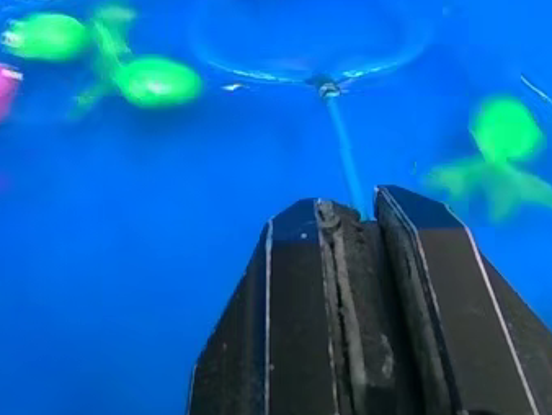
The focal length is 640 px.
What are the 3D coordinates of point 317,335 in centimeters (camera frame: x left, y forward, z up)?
(-0.4, 6.3, -1.2)

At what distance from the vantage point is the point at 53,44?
0.200 meters

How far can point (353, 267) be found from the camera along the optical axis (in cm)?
7.4

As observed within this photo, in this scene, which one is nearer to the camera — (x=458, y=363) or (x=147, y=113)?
(x=458, y=363)

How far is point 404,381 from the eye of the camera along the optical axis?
0.211 feet

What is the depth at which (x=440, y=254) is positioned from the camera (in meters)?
0.071

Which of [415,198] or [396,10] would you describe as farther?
[396,10]

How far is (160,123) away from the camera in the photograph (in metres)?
0.193

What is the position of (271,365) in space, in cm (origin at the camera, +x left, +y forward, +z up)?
(0.0, 6.0, -1.4)

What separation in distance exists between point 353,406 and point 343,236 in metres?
0.024

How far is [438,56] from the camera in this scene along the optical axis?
0.201 meters

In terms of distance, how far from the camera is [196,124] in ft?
0.628

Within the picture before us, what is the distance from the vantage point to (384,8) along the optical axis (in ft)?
0.713

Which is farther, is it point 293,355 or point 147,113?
point 147,113

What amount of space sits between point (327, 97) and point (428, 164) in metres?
0.038

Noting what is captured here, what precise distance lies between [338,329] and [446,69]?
0.495 ft

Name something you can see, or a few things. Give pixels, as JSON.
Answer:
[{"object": "small round net", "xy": [309, 43]}]
